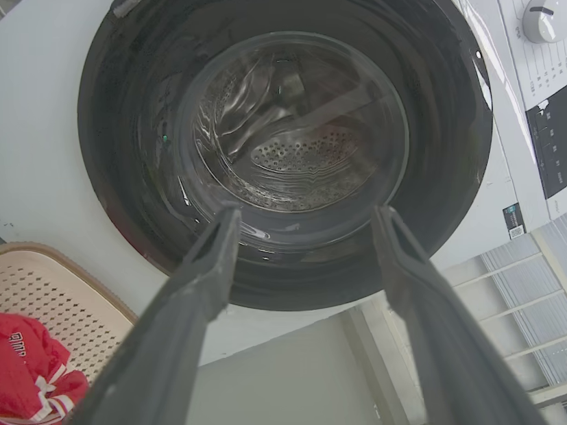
The depth of the surface at (538, 72) is thirty-seven centimetres.
Of the surface at (267, 112) and the surface at (310, 192), nearest the camera position is the surface at (267, 112).
The range from the camera to the surface at (339, 187) is fifty-two centimetres.
